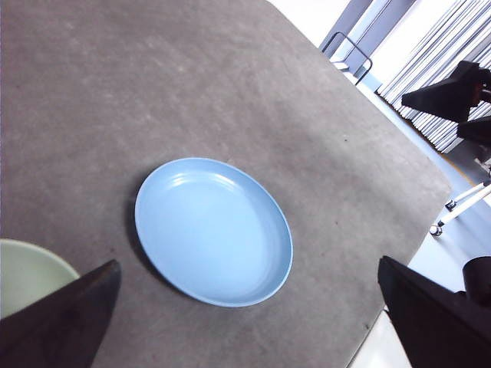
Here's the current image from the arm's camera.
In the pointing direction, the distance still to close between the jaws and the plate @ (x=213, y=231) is 0.273 m.
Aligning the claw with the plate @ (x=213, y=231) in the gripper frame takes 0.047 m to the left and 0.132 m down.
